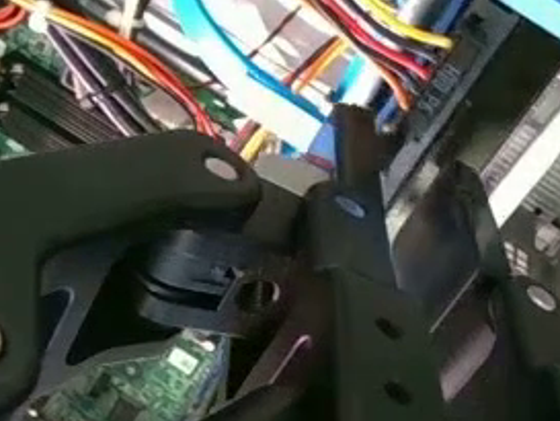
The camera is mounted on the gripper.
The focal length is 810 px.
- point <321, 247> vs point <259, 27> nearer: Point <321, 247>
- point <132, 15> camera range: 27.4 centimeters
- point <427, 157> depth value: 17.2 centimeters
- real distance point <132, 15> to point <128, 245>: 18.8 centimeters
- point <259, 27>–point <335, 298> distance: 25.4 centimeters
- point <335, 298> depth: 9.5 centimeters
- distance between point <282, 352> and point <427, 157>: 8.2 centimeters
